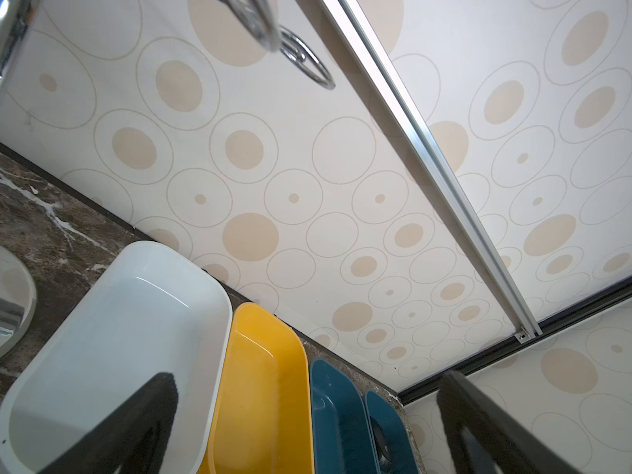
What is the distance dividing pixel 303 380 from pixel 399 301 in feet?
1.075

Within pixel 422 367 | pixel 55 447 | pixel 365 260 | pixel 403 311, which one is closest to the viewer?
pixel 55 447

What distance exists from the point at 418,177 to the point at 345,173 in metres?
0.132

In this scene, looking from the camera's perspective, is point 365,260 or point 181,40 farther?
point 365,260

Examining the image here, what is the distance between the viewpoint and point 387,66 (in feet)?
1.112

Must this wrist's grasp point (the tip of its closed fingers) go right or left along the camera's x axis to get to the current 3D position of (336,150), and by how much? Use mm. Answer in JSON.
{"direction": "right", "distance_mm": 36}

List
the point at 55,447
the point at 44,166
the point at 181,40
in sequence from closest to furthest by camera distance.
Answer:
the point at 55,447 < the point at 181,40 < the point at 44,166

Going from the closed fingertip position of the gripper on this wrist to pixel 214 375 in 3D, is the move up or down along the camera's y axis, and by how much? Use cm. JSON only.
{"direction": "down", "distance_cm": 10.5}

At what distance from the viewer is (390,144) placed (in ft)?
1.434

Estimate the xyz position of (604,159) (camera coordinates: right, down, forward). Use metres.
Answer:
(0.523, -0.132, 0.501)

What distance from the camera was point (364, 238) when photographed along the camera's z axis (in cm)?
54.1

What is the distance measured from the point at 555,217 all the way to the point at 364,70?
510 millimetres

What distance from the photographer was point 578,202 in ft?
1.797

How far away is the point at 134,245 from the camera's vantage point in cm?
32.4

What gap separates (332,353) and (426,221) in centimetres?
41.0

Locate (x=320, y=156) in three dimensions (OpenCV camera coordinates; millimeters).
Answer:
(8, -123, 433)

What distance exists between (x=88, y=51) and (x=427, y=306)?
2.539 feet

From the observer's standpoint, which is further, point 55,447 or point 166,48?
point 166,48

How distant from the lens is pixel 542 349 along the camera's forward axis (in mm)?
757

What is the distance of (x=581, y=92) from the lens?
16.77 inches

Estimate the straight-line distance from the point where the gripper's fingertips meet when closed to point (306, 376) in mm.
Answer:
381

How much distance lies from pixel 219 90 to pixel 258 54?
0.069 meters

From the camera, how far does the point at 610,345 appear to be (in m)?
0.682

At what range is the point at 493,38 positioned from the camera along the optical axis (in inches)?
14.57

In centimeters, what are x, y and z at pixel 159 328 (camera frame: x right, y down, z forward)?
(-21.4, 11.8, 35.3)

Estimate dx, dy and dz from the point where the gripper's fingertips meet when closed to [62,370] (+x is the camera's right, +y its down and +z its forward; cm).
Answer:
(-24.8, 7.4, 15.6)
